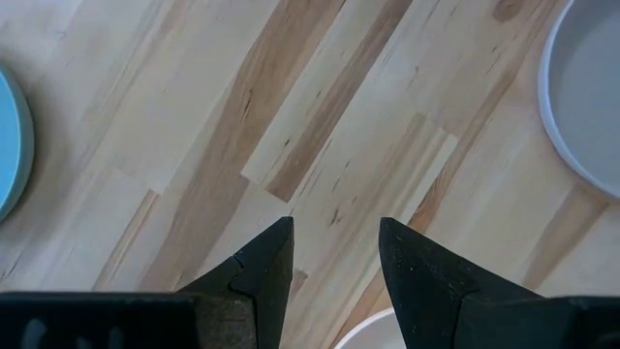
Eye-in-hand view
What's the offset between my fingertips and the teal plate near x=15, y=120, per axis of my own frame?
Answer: 243 millimeters to the left, 14 millimeters up, 147 millimeters forward.
